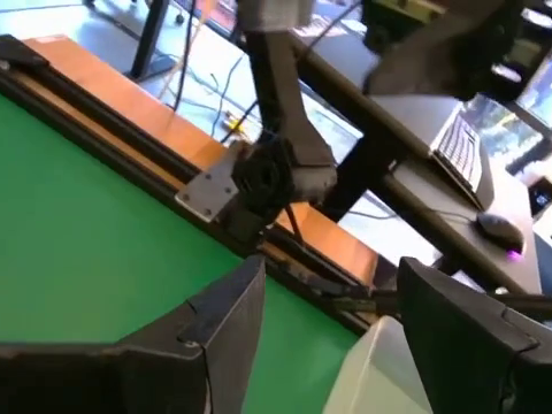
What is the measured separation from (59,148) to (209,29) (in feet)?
8.282

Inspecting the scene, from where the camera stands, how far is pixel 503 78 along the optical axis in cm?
18.7

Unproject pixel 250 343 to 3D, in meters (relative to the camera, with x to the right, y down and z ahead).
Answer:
(-0.006, 0.032, 0.088)

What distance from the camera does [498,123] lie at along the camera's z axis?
2.700 metres

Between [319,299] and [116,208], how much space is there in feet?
0.825

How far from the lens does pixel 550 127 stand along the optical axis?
8.426ft

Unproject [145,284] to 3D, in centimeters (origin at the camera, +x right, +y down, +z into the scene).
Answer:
(-12.6, 7.5, 36.1)

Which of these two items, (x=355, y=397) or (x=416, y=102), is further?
(x=416, y=102)

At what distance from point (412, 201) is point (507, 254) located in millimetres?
220

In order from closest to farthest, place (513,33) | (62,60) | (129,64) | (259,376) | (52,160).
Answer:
(513,33)
(259,376)
(52,160)
(62,60)
(129,64)

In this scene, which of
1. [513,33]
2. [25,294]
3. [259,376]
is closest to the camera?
[513,33]

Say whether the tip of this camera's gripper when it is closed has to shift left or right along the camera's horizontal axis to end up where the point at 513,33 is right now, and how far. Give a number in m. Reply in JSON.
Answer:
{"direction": "right", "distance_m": 0.099}

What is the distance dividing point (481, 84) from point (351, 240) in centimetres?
39.9

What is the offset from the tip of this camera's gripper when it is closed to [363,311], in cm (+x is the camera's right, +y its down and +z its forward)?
(8.7, 9.9, 31.3)

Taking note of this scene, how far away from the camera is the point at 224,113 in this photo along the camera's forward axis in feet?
6.950

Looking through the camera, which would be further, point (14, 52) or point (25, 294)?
point (14, 52)

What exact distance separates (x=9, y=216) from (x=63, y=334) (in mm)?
125

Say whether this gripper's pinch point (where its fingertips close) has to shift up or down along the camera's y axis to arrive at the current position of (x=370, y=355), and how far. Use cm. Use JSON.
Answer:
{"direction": "down", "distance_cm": 12.6}

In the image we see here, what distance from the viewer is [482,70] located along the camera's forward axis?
0.185 m

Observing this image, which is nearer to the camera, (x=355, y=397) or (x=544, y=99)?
(x=355, y=397)

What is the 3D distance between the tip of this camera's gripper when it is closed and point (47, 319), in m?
0.281

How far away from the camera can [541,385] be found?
49 millimetres

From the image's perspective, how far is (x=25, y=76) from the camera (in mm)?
453

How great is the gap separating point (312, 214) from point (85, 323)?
13.62 inches

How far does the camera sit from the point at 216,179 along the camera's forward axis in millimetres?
480

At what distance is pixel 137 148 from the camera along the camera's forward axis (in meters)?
0.469

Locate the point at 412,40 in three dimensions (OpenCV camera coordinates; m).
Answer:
(0.059, -0.072, 0.160)
